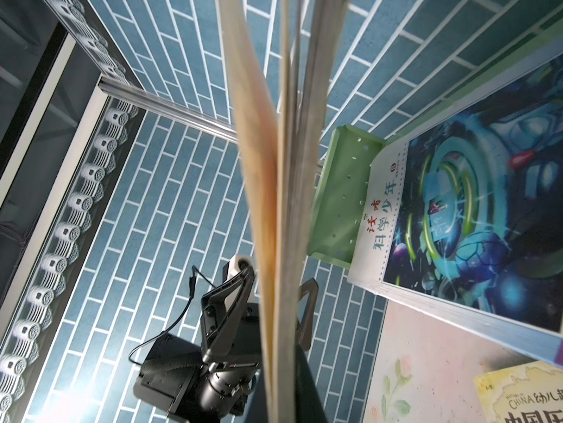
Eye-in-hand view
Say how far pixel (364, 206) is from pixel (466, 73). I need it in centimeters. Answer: It comes to 22.1 cm.
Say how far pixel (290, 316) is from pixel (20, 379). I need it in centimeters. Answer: It comes to 86.5 cm.
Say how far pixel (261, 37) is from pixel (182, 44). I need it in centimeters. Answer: It comes to 17.4 cm.
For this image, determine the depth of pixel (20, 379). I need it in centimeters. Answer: Its depth is about 55.3 cm.
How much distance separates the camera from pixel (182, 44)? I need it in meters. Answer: Roughly 0.462 m.
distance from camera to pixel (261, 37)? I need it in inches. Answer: It's roughly 15.5 in from the lens.
